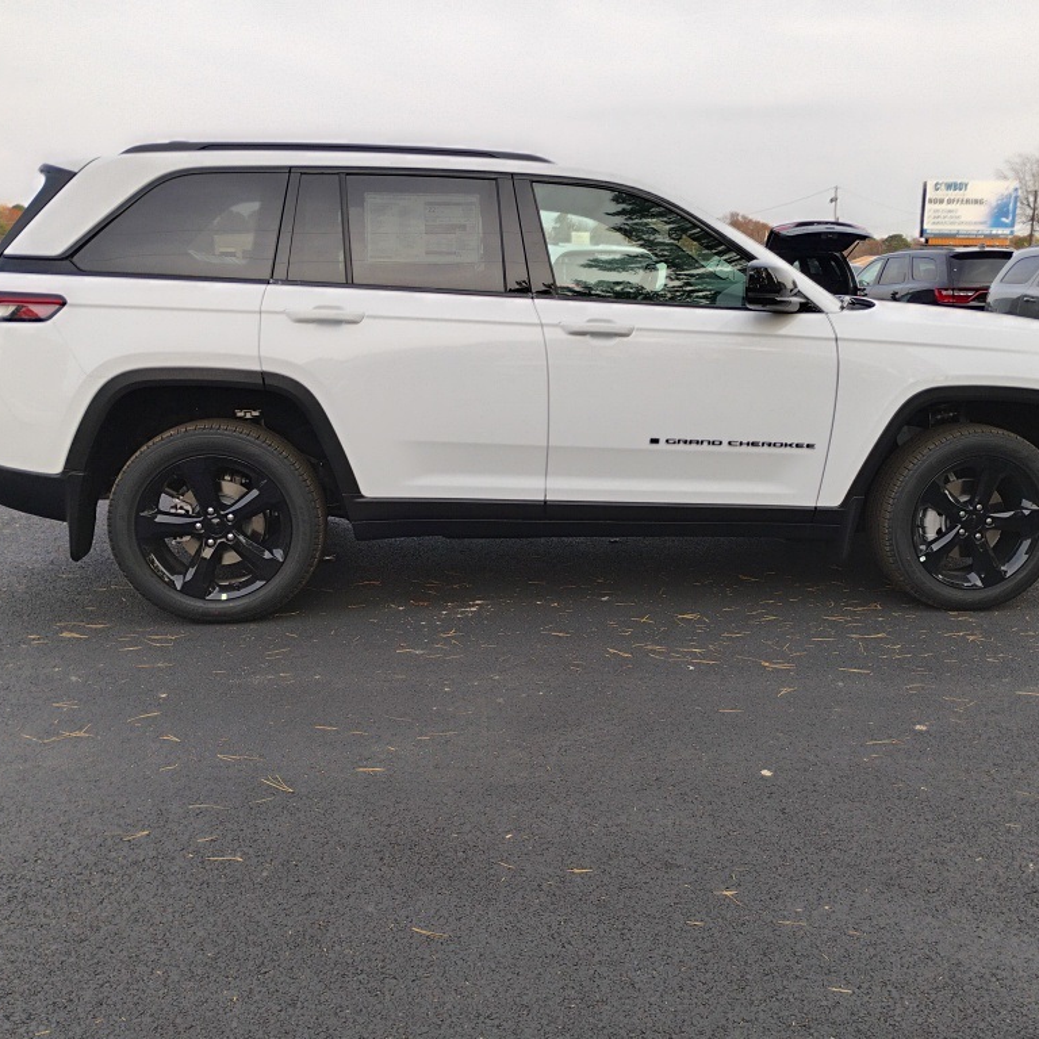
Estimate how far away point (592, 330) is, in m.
4.127
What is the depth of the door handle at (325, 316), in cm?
402.6
